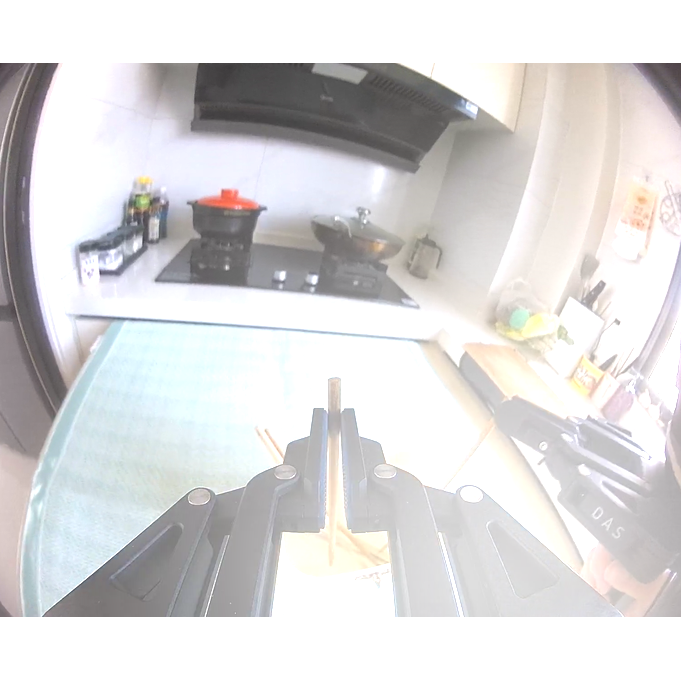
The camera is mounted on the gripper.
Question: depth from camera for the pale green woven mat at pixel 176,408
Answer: 0.380 metres

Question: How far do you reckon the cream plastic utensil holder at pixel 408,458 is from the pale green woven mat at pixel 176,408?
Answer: 0.351 metres

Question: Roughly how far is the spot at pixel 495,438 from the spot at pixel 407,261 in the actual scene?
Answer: 0.941 metres

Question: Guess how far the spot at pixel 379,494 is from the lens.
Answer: 0.072 metres

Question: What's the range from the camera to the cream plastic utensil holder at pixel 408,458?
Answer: 0.283 metres

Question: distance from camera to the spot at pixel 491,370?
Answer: 0.591 metres

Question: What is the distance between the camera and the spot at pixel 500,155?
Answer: 0.738 metres

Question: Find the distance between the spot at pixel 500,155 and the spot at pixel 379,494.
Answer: 1.150 metres

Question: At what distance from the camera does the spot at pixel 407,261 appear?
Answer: 1.250 metres

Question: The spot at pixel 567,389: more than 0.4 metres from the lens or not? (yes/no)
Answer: yes

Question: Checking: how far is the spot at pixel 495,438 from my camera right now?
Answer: 0.509 metres

